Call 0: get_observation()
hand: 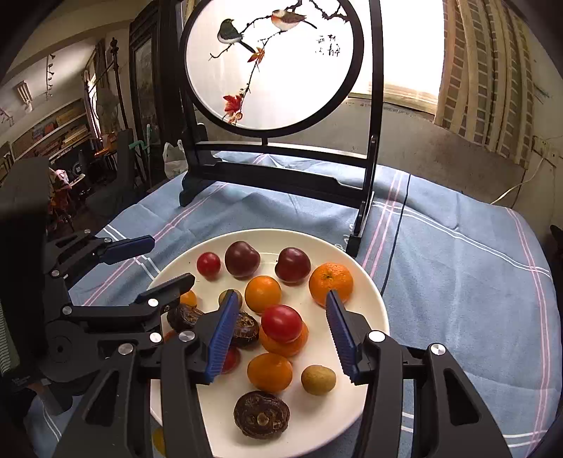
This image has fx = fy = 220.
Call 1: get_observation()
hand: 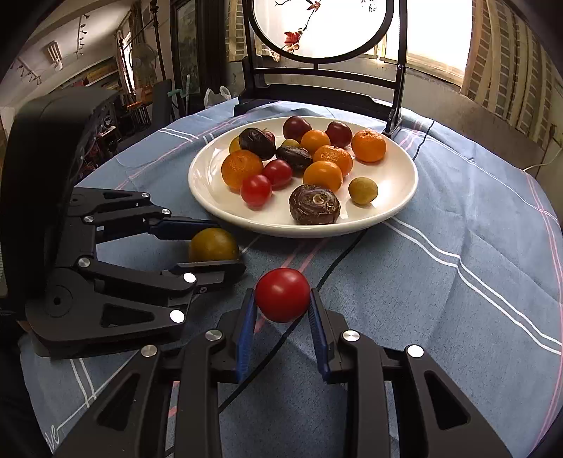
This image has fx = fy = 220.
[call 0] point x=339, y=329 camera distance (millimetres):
91
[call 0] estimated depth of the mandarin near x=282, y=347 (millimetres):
166
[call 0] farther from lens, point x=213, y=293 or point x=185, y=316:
point x=213, y=293
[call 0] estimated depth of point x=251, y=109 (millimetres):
292
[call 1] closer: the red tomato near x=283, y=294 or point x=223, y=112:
red tomato near x=283, y=294
